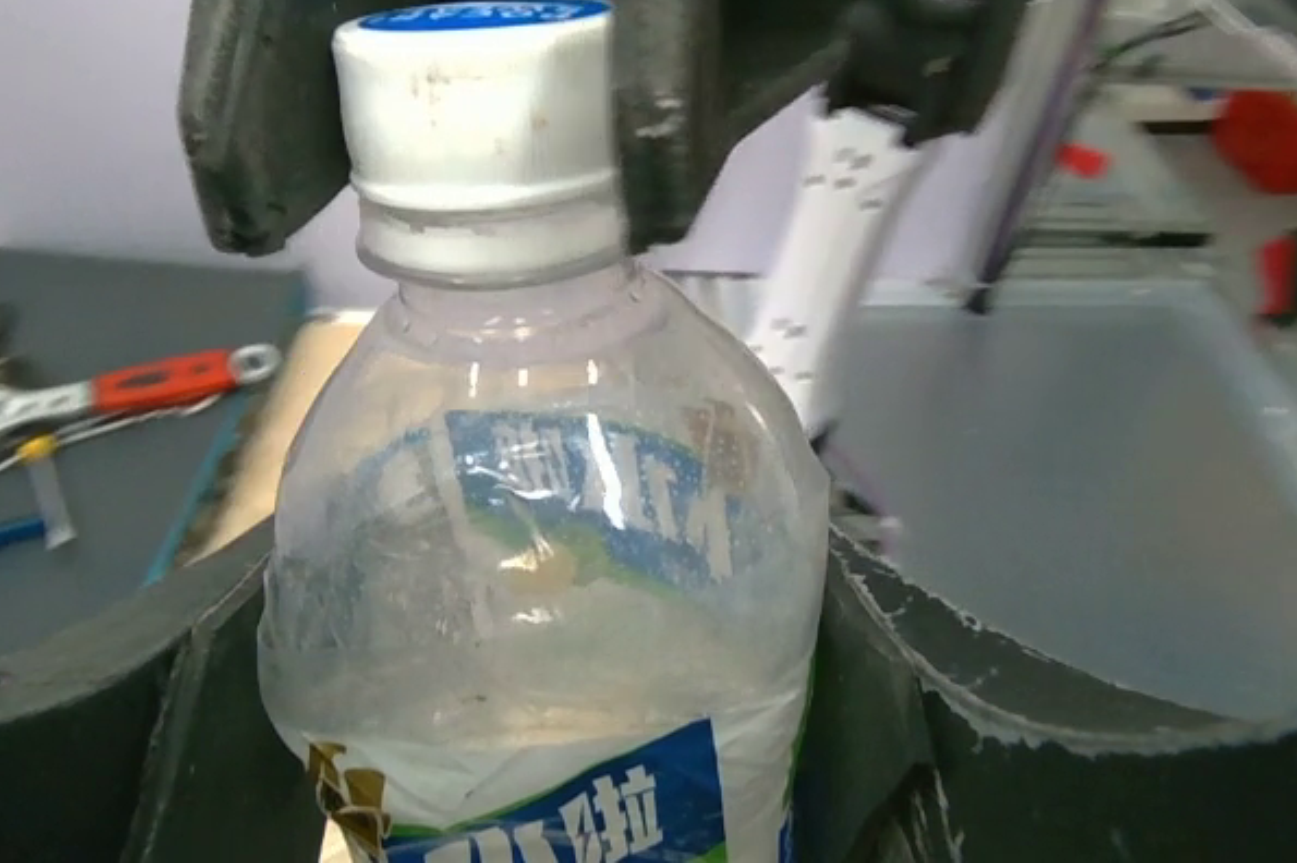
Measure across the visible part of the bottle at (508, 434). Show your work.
True span ≈ 6.0 cm
Edge pixels: (312, 410), (825, 474)
Span in the image = sqrt((825 - 312)^2 + (474 - 410)^2) = 517 px
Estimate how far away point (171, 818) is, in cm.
7.7
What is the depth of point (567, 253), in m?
0.091
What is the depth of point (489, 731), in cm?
9.0
